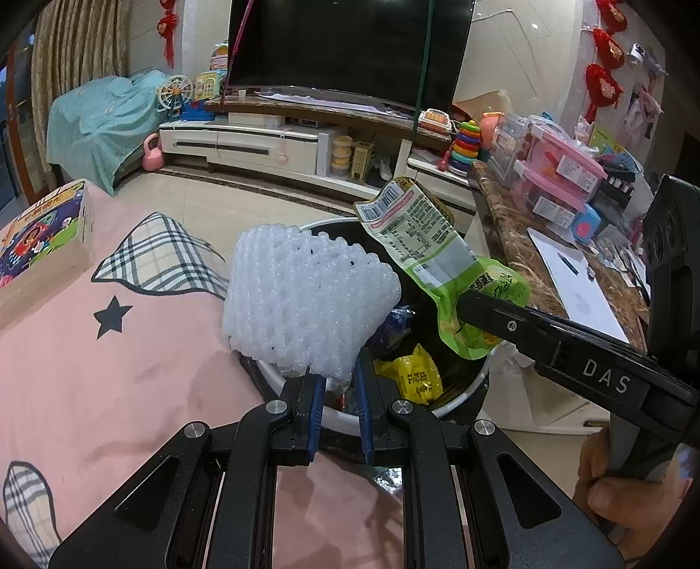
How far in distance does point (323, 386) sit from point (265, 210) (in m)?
1.20

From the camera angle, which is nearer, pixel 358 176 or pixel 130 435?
pixel 130 435

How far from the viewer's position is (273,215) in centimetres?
116.0

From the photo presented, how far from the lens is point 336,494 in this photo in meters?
0.13

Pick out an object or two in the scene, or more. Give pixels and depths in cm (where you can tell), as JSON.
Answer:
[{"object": "white foam net", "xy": [306, 301]}, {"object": "trash bin", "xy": [458, 381]}, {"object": "yellow wrapper", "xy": [414, 378], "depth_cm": 23.0}, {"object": "pink cloth", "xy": [109, 358], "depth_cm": 15.8}, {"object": "toy box", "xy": [39, 236]}, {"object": "pouch", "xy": [437, 258], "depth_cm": 14.5}]

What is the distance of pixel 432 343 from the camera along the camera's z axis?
0.885ft

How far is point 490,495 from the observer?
0.04 metres

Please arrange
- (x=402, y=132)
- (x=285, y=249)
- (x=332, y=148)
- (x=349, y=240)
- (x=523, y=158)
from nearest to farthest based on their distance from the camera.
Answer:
(x=285, y=249) → (x=349, y=240) → (x=523, y=158) → (x=402, y=132) → (x=332, y=148)

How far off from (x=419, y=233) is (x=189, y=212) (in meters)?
1.28

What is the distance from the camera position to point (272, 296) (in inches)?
3.81

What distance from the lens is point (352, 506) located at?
12.4 centimetres

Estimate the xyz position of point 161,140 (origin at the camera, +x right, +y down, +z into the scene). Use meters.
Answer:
(-1.160, -0.980, 1.308)

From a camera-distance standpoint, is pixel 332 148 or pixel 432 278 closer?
pixel 432 278

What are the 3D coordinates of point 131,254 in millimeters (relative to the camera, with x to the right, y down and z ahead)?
(-225, -37, 232)

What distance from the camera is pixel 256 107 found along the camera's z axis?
107.2 centimetres

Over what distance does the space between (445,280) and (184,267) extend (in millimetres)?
229

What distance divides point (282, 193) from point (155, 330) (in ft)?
4.00

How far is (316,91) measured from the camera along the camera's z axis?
3.527 feet
